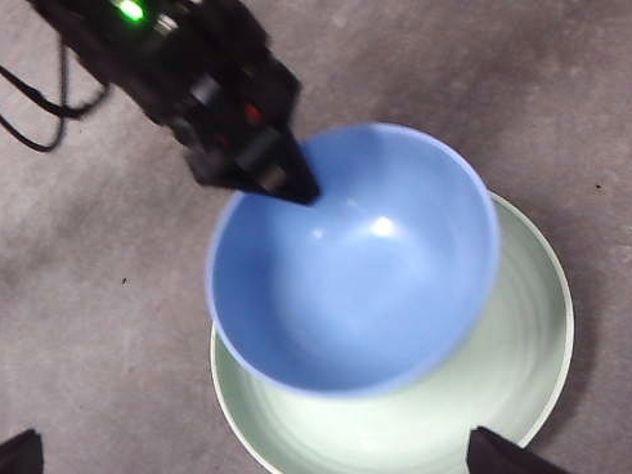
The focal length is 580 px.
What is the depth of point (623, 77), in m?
0.352
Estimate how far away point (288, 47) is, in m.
0.471
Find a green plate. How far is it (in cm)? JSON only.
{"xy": [382, 451], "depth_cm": 31.1}
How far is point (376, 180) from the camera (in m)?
0.307
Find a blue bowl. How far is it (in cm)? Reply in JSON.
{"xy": [343, 296], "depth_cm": 32.8}
